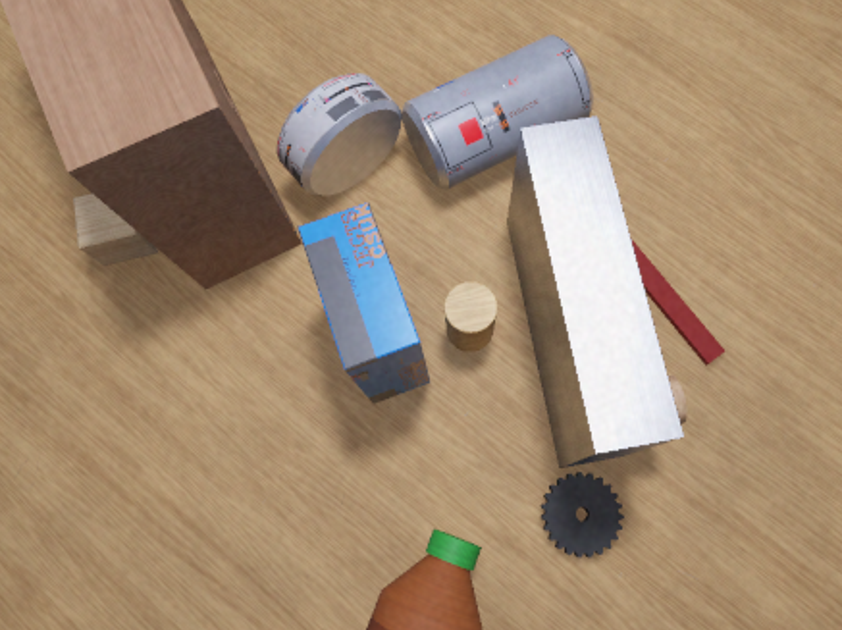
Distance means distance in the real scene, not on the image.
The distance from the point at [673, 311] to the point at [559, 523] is 16.0 cm.
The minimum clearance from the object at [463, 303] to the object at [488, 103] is 7.8 cm.
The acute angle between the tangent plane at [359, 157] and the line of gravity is 0 degrees.
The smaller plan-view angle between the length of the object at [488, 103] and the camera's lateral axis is 28 degrees.
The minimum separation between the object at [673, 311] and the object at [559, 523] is 10.5 cm.
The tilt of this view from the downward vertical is 15 degrees.
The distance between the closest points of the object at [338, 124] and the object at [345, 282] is 6.0 cm.
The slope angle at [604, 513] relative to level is 0 degrees.
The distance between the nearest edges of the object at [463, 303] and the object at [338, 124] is 11.8 cm.
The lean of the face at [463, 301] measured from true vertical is 90 degrees.
